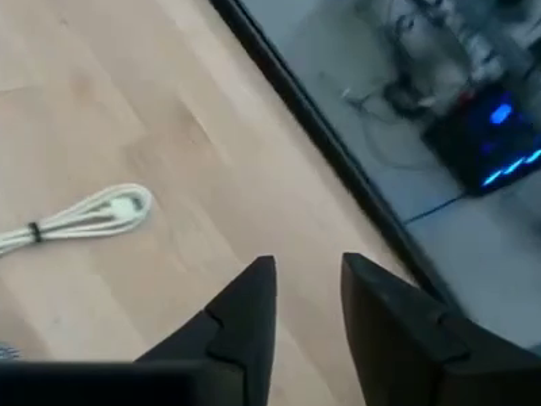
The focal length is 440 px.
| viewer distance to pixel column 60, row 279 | 25.2 cm |
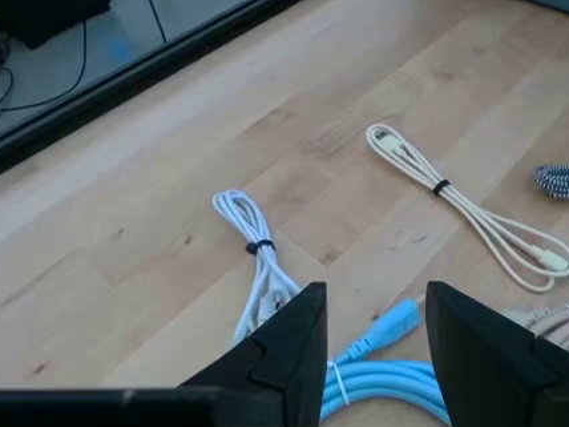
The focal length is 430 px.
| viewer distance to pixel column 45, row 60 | 213.8 cm |
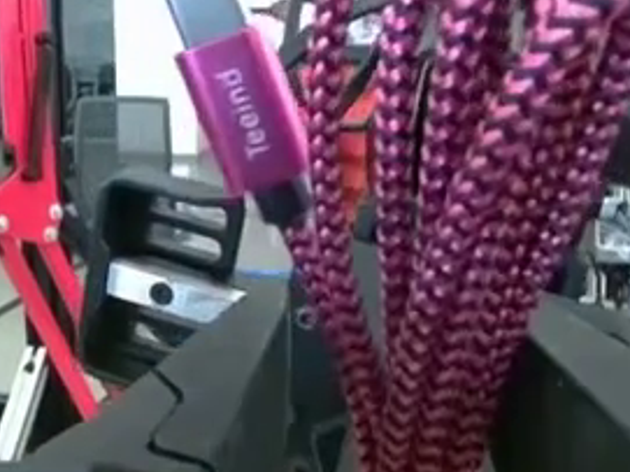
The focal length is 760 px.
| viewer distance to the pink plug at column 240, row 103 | 9.8 cm |
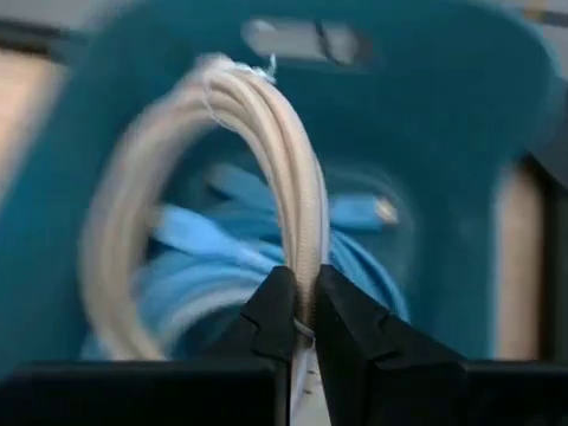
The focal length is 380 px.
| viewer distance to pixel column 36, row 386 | 3.3 cm |
